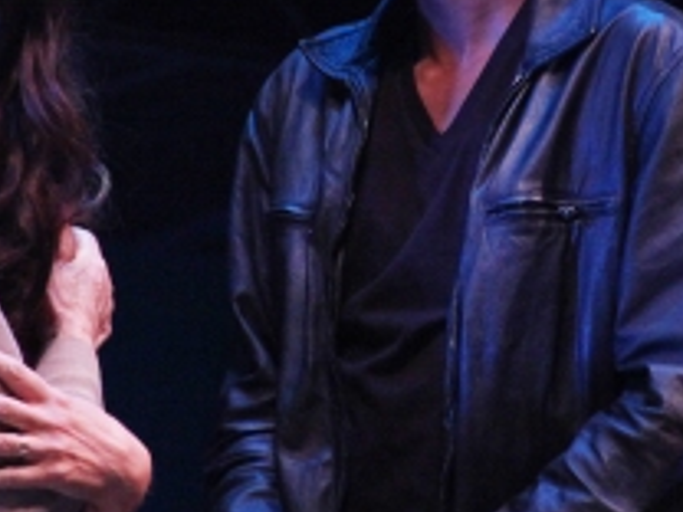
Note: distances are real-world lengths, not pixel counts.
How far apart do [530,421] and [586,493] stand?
0.76 ft

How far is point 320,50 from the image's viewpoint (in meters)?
6.38

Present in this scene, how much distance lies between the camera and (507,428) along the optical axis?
225 inches

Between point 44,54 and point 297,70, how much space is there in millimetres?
330

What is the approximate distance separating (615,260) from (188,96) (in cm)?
901

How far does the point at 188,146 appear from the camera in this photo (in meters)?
15.7

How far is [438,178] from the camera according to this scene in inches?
237

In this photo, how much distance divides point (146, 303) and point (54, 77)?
9.71 metres

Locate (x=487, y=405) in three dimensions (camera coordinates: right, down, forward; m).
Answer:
(0.15, 0.15, 5.71)

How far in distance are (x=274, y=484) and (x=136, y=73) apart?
27.6 feet

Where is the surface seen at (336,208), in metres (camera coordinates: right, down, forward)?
(-0.01, -0.05, 6.06)

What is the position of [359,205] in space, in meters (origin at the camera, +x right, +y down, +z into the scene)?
(0.02, -0.06, 6.09)

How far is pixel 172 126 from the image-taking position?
1528 cm

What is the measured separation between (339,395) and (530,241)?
0.30 m

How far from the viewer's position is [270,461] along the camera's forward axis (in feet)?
19.8

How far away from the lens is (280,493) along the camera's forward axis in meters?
5.94

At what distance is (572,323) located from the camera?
229 inches

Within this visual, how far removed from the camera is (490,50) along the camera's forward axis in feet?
20.3
